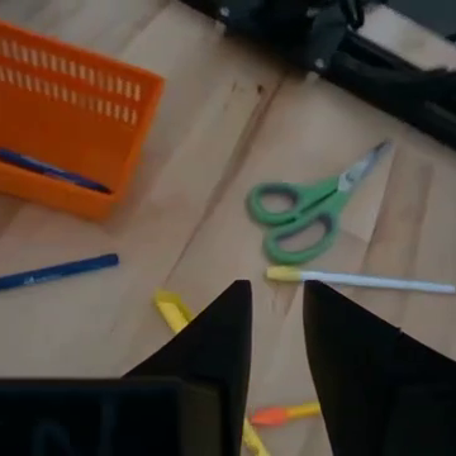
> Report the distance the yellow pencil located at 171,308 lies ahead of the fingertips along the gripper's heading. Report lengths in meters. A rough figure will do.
That'd be 0.15m.
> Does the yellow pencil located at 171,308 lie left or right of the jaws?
For the yellow pencil located at 171,308, it's left.
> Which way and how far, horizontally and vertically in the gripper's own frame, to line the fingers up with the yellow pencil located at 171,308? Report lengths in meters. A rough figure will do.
The gripper should go 0.06m to the left and 0.09m down.
